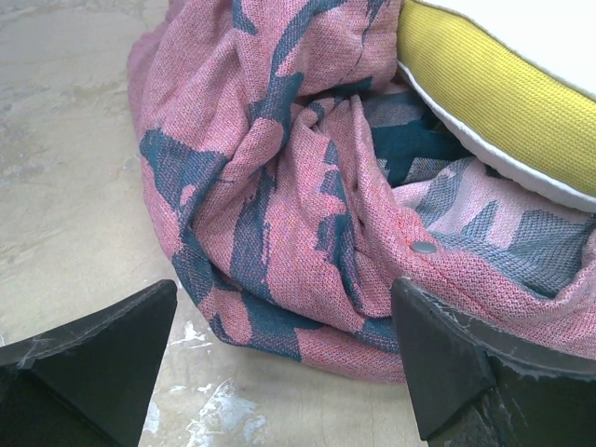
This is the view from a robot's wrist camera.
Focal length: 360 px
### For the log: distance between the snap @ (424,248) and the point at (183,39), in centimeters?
20.0

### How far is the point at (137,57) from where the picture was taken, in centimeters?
33.1

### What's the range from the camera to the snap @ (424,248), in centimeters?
17.1

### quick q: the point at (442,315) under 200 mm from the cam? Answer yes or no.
yes

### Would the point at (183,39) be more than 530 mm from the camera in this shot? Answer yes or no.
no

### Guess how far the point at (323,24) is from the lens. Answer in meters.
0.201

